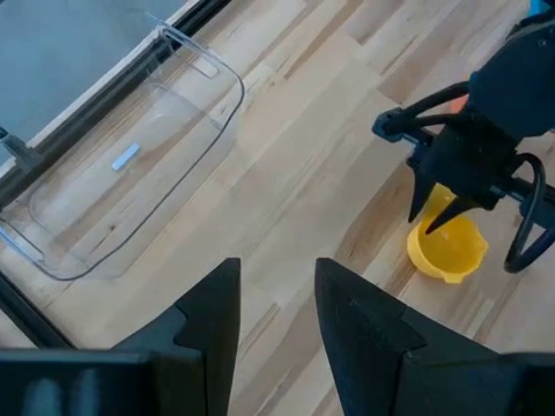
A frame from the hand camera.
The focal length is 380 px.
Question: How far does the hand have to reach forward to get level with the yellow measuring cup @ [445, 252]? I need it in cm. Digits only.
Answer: 27.6

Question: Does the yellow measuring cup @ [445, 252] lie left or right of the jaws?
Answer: right

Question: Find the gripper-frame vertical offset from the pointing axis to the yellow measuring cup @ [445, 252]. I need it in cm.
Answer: down 12.8

